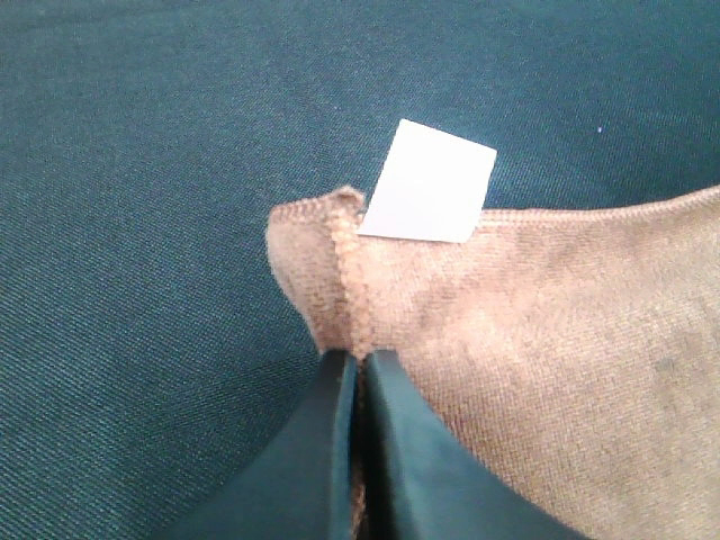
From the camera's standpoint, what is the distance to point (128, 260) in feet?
0.941

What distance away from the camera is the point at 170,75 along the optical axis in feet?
1.204

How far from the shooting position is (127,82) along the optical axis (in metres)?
0.362

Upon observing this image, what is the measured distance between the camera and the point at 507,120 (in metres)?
0.355

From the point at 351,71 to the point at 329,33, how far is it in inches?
1.77

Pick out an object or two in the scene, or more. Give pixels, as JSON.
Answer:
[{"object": "tag", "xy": [428, 181]}]

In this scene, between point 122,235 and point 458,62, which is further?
point 458,62

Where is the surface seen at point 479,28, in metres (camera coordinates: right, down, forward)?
(0.089, -0.157, 0.406)

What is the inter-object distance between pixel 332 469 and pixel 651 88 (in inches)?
15.32

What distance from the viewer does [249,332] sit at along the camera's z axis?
0.266m

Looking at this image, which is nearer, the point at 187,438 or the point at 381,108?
the point at 187,438

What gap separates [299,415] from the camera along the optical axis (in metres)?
0.089

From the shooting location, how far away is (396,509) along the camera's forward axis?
0.217 ft

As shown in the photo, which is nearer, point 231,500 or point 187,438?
point 231,500

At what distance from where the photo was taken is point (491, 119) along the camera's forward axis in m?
0.355

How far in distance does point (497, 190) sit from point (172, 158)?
0.190 m

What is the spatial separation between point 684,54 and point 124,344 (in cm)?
41.1

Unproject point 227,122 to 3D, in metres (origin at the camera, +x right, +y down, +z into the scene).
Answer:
(-0.081, -0.077, 0.345)
